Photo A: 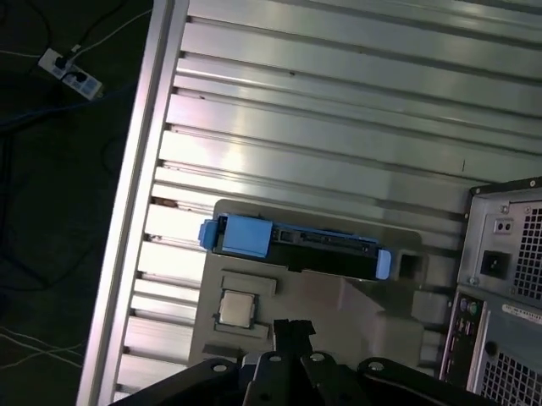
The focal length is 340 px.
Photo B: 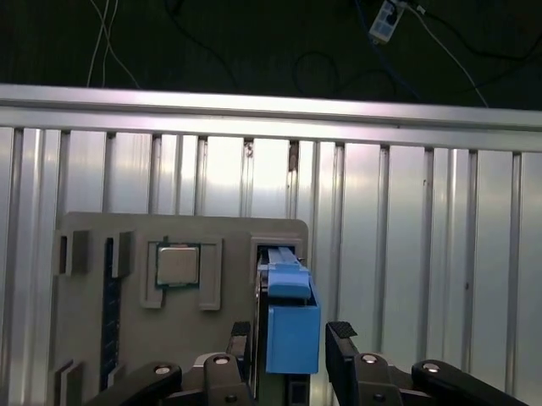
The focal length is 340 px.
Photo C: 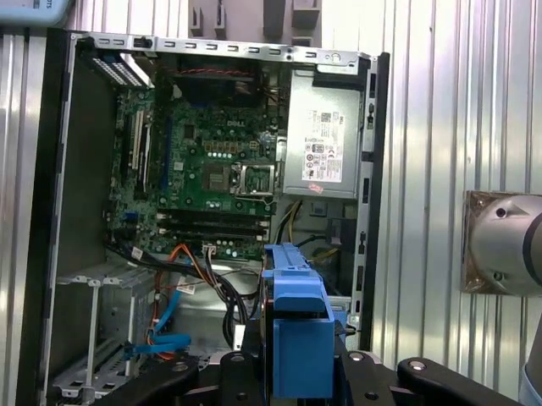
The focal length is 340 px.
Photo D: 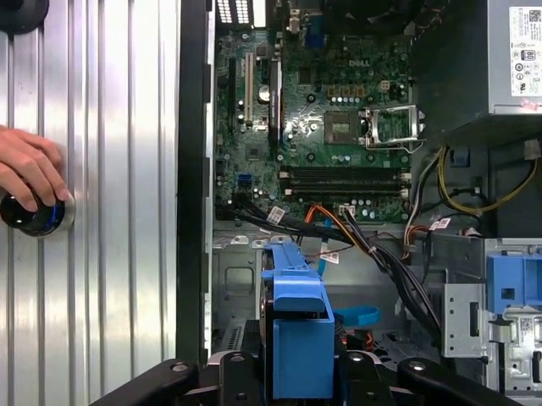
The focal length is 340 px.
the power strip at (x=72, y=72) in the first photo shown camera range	118.0 centimetres
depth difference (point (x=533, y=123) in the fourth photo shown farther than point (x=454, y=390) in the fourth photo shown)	20.9 centimetres
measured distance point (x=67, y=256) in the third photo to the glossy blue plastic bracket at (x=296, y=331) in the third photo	34.8 centimetres
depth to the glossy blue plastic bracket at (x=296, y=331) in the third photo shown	11.5 centimetres
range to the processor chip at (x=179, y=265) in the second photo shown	27.3 centimetres
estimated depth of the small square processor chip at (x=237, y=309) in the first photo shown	33.4 centimetres
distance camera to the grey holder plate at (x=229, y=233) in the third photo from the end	28.2 centimetres
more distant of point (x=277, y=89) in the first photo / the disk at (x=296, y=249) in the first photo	point (x=277, y=89) in the first photo
